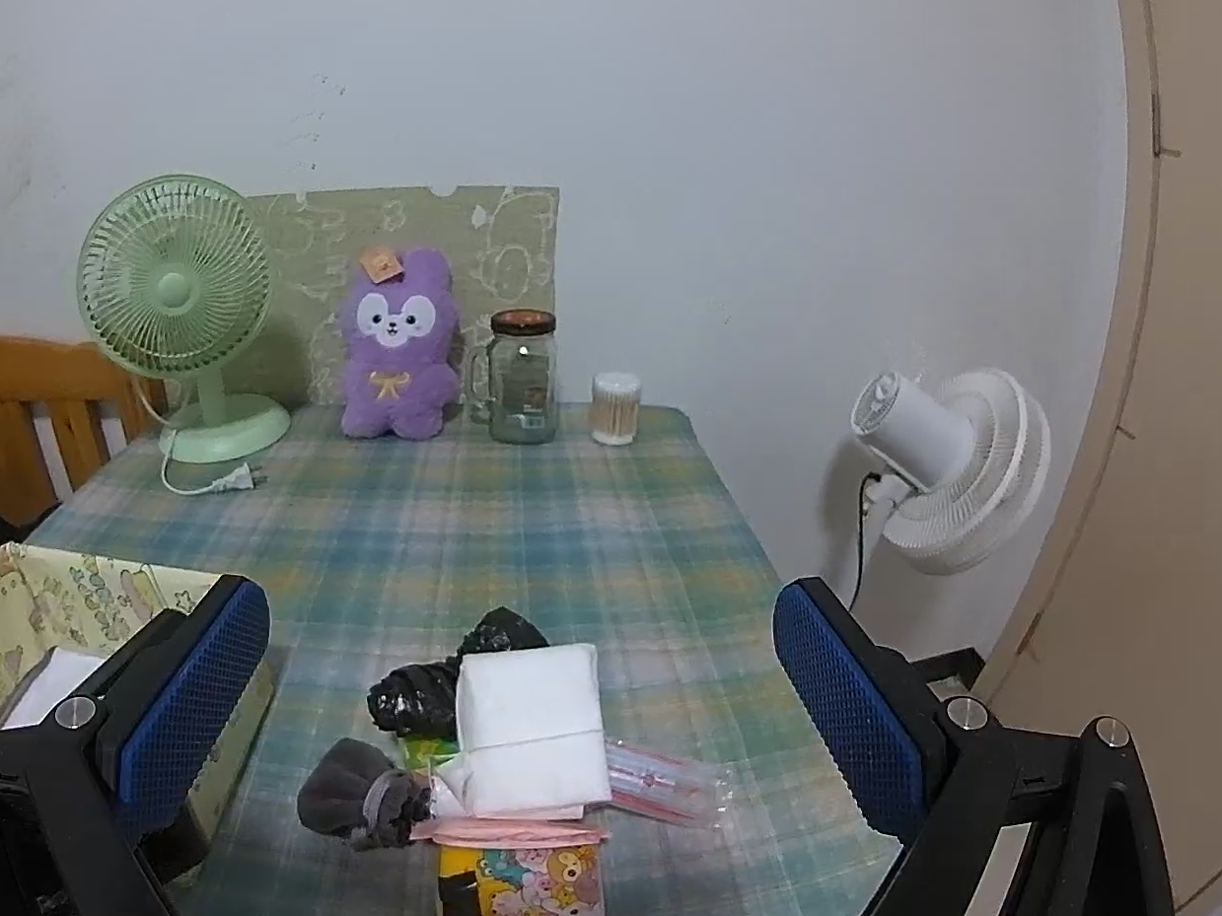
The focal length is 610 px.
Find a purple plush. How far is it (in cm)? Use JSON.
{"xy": [395, 361], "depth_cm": 66.5}
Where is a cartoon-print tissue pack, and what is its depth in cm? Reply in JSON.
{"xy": [520, 889], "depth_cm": 20.8}
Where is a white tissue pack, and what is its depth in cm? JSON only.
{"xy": [534, 722], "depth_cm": 26.3}
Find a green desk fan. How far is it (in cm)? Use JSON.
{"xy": [180, 320], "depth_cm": 53.2}
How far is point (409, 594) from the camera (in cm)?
44.2
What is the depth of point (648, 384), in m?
0.788
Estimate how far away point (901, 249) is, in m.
0.722
